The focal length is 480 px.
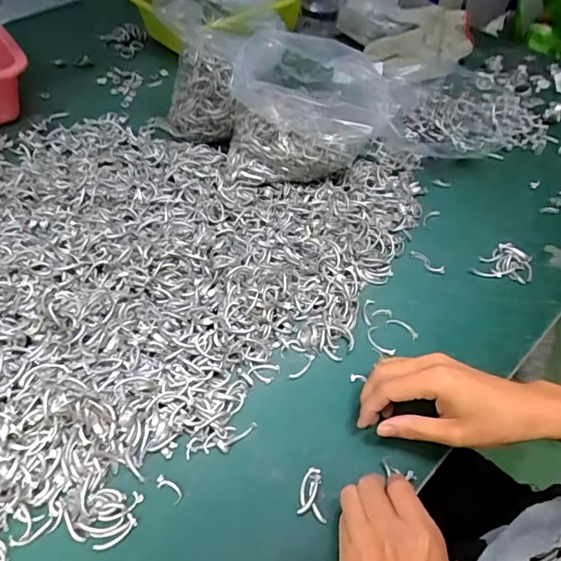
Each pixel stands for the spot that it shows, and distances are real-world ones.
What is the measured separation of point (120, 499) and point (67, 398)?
82 mm

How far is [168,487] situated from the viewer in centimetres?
35.2

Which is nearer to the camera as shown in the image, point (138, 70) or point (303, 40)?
point (303, 40)

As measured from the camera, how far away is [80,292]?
0.439 metres

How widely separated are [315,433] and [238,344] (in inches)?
3.95

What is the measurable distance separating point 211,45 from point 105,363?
0.365 metres

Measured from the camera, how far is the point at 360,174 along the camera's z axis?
22.63 inches

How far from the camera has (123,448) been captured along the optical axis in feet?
1.199

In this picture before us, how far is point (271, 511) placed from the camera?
34.7 centimetres

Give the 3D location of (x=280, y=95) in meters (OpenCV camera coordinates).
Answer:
(0.000, -0.189, 0.493)

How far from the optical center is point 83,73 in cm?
70.6

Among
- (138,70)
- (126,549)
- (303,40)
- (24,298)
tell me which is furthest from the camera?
(138,70)

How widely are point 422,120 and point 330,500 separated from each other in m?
0.448

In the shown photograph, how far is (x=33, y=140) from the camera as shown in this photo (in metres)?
0.595

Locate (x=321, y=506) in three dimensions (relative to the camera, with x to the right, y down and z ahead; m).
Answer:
(0.030, 0.164, 0.352)

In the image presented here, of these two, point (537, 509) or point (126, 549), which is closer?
point (126, 549)

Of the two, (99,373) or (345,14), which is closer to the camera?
(99,373)

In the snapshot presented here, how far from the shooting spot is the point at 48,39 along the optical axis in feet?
2.347

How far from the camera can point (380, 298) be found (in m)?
0.476

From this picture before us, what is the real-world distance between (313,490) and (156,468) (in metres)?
0.117

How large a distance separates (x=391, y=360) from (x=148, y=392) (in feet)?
0.635

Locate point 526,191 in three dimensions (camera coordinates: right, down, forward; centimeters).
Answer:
(30.5, -11.0, 60.1)

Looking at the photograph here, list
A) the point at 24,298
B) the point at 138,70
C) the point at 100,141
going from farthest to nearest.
the point at 138,70, the point at 100,141, the point at 24,298
